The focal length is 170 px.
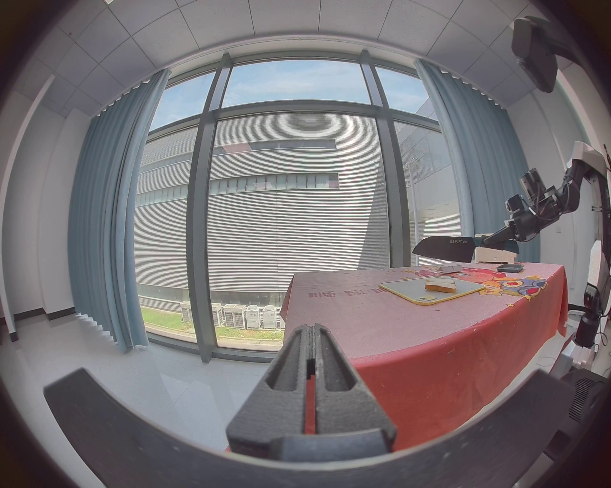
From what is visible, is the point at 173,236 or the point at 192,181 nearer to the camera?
the point at 192,181

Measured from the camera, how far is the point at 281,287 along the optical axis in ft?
3.863

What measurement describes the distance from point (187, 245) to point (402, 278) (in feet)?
4.069

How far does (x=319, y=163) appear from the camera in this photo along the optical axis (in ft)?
3.819

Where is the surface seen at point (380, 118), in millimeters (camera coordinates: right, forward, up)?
(626, 1092, 1028)

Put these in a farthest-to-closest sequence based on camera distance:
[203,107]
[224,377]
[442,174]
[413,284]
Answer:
[442,174]
[203,107]
[224,377]
[413,284]

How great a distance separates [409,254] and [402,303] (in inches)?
34.64

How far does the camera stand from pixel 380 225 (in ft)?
3.872

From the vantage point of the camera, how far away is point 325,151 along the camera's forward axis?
1.163 meters

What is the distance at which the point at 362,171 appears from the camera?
1.172m

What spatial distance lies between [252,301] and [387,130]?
166.8cm

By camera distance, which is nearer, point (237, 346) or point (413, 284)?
point (413, 284)

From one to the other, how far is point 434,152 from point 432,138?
6.10 inches

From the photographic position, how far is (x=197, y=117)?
41.15 inches

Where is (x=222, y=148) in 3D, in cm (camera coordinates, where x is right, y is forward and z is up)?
(-66.7, 115.7, 77.7)

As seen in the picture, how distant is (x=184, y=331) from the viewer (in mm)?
1138

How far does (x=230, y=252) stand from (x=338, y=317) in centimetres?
109.0

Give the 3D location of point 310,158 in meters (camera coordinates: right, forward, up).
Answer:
(0.042, 1.162, 0.640)

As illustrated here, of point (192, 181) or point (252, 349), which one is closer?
point (192, 181)

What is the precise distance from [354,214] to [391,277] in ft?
2.368

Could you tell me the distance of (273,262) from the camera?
3.851ft

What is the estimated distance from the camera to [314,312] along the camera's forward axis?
29.4 centimetres

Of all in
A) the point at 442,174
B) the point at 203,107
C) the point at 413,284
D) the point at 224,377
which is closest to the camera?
the point at 413,284
